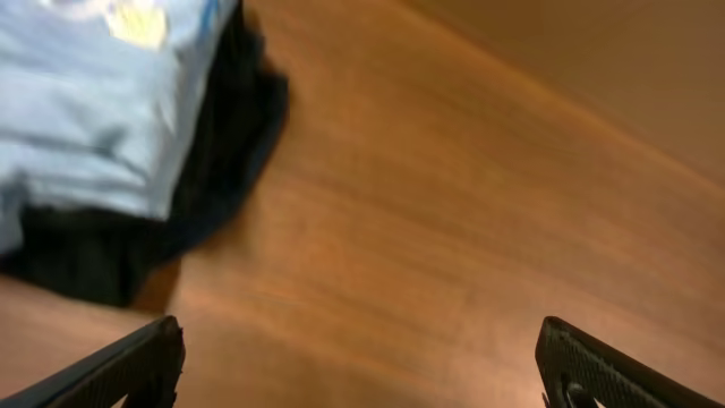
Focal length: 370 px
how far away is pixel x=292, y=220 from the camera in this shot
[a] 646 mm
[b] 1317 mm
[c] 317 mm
c
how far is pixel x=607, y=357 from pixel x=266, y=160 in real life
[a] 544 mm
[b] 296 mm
b
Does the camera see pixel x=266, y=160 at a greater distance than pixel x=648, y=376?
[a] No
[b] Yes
b
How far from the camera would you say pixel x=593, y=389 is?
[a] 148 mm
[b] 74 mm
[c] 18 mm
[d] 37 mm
b
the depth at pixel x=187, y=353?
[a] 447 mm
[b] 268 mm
b
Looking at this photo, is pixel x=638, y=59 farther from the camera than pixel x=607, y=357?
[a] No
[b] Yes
b
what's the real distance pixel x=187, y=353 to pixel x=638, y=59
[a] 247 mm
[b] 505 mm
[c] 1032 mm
b
